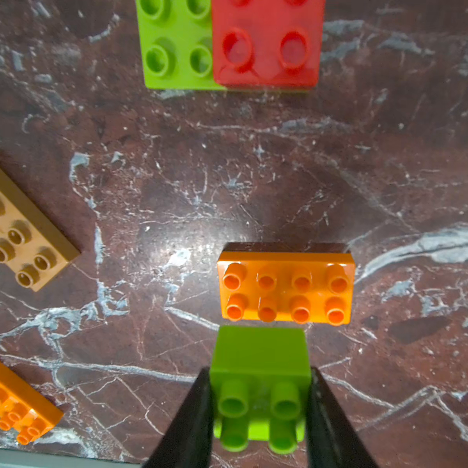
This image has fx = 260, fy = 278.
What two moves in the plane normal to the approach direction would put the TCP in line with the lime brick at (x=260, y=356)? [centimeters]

right 0.0cm / up 1.3cm

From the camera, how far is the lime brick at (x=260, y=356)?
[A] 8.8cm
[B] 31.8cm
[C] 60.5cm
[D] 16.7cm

[A] 8.8cm

